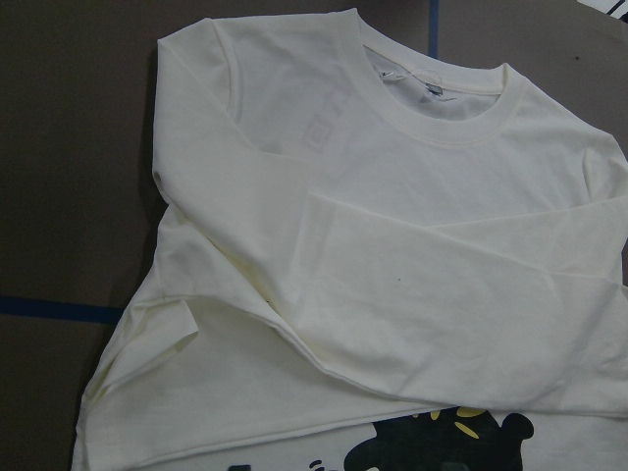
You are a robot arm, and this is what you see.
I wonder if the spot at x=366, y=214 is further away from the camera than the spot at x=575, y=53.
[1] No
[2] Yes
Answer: [1] No
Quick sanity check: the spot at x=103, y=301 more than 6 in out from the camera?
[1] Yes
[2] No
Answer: [1] Yes
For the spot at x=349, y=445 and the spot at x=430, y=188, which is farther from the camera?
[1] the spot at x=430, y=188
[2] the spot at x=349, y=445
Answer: [1] the spot at x=430, y=188
